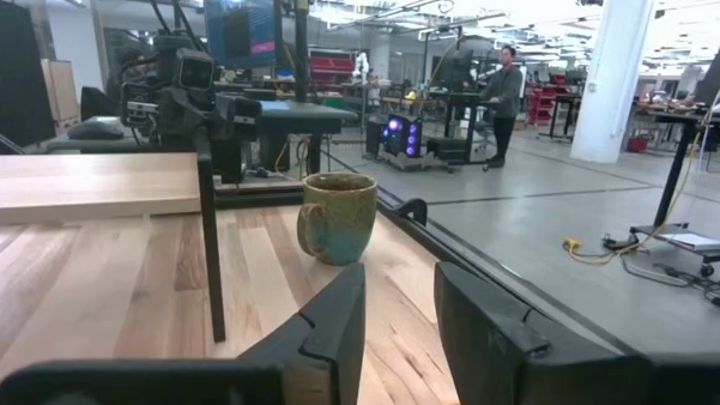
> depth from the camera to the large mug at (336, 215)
~1.6 feet
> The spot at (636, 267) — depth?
~7.3 feet
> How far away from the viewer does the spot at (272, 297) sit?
~1.4 feet
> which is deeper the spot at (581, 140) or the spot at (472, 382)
the spot at (581, 140)
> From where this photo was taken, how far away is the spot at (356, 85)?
~15.2 feet
